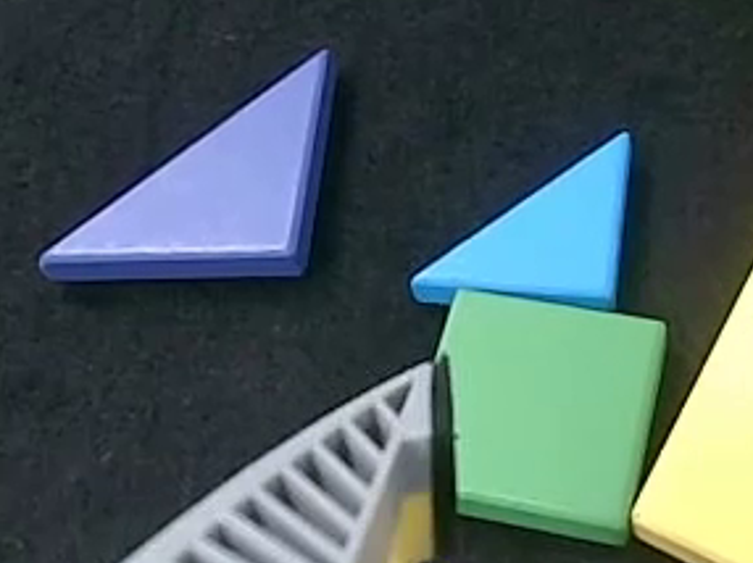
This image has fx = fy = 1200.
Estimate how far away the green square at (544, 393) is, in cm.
17.9
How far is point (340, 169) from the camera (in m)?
0.218
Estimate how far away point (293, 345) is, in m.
0.200
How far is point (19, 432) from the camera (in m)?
0.197
